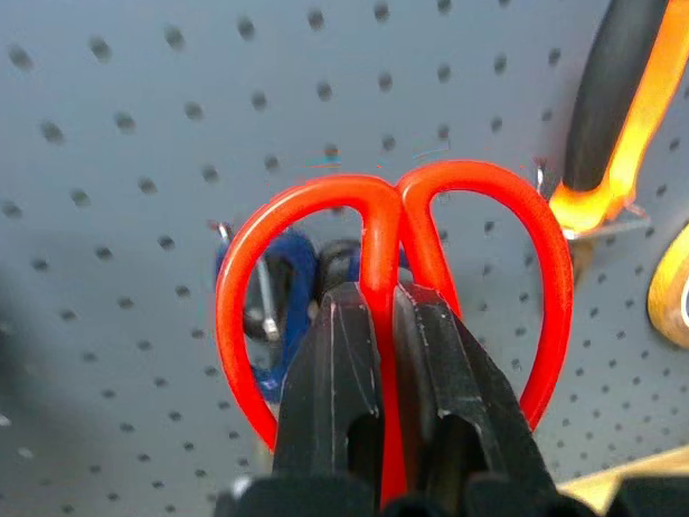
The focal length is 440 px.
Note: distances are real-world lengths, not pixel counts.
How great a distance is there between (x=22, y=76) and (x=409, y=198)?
0.145m

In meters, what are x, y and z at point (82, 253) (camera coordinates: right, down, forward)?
(-0.109, -0.002, 0.182)

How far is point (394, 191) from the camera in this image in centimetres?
9.7

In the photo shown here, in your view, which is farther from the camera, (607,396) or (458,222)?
(607,396)

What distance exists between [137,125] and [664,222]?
0.859 feet

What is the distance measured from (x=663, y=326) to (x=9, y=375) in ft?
1.157

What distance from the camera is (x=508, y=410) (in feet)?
0.215

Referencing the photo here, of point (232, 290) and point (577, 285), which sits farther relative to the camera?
point (577, 285)

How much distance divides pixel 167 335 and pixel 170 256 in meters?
0.042

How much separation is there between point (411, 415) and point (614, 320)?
24.4cm

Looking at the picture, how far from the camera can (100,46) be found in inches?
5.93

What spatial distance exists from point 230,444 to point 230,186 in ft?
0.499

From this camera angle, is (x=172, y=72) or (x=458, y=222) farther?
(x=458, y=222)

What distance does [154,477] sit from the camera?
24.9 centimetres

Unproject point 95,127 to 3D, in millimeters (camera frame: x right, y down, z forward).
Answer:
(-92, -49, 161)

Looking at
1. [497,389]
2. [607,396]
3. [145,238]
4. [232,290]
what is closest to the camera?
[497,389]

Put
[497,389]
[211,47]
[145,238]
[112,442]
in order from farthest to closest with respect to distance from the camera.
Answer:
[112,442]
[145,238]
[211,47]
[497,389]

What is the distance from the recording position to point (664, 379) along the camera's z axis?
306 mm

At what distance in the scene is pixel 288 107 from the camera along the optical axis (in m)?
0.170

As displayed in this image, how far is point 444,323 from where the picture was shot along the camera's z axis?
79 mm

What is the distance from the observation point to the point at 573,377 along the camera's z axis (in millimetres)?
284

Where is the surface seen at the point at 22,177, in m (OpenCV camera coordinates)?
(-0.122, -0.031, 0.165)

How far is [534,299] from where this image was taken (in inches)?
9.56
